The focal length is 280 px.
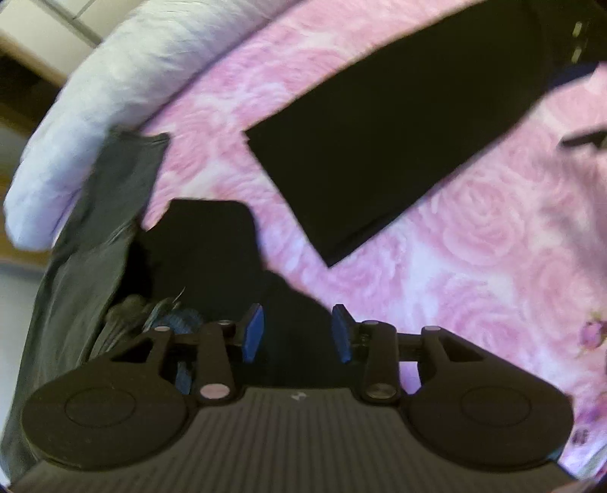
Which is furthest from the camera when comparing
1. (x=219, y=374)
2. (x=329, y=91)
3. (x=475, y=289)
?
(x=329, y=91)

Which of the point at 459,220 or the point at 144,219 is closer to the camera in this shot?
the point at 459,220

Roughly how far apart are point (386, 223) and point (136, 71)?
0.455m

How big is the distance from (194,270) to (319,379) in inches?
6.85

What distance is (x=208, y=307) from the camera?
0.273 m

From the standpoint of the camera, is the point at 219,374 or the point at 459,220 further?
the point at 459,220

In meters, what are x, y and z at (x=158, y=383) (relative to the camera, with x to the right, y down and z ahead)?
(-0.036, 0.034, 0.059)

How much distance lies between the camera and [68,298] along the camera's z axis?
27.1cm

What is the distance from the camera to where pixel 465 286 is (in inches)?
9.00

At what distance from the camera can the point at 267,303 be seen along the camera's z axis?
26.3 centimetres

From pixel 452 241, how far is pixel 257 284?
19.3 centimetres

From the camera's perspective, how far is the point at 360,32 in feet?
1.105

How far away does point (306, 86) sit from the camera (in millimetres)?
335

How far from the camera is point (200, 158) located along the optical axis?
0.358 m

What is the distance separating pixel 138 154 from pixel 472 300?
503 millimetres

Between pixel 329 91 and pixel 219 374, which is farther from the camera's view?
pixel 329 91

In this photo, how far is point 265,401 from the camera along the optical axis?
60 millimetres

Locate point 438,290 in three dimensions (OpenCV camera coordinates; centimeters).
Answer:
(12.6, 3.7, 23.7)

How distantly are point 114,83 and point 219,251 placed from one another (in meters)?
0.370

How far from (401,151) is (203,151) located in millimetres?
260

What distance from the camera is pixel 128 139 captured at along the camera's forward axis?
39.2 centimetres

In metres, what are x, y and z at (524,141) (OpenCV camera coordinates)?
(0.253, -0.124, 0.229)

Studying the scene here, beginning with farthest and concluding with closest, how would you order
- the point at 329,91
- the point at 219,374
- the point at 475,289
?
the point at 329,91 → the point at 475,289 → the point at 219,374
